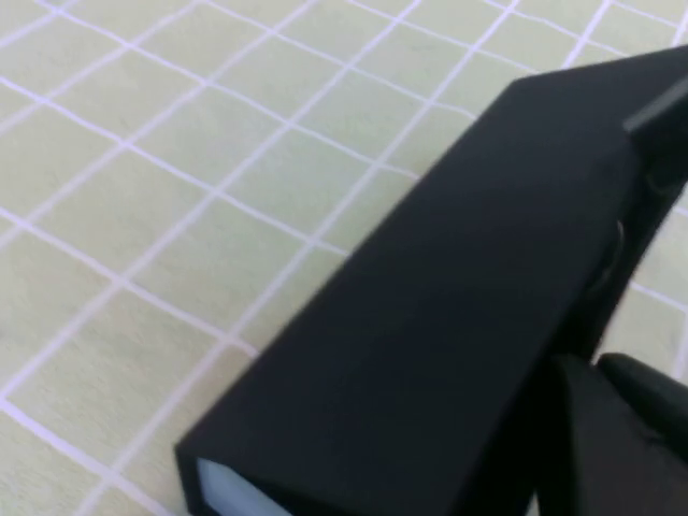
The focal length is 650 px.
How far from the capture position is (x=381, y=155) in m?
0.248

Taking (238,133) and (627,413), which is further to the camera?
(238,133)

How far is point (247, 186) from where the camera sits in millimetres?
231

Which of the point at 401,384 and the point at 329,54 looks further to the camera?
the point at 329,54

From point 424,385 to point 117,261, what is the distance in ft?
0.437

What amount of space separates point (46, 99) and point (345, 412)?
20.3cm

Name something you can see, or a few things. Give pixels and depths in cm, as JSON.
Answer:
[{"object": "flat black lid", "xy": [452, 312], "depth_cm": 11.2}]

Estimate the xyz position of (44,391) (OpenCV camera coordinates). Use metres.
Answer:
(-0.079, 0.034, 0.175)

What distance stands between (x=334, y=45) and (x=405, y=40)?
34 mm

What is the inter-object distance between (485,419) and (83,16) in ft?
0.870

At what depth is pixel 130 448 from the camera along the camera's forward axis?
0.547ft

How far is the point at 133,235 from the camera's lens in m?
0.211

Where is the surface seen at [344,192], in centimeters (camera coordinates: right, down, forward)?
(0.2, -2.7, 23.3)

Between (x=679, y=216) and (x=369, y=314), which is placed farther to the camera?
(x=679, y=216)

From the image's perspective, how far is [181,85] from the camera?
0.857 feet

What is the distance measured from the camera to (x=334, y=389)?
0.349ft

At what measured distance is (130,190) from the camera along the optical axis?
223 millimetres

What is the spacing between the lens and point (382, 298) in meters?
0.122
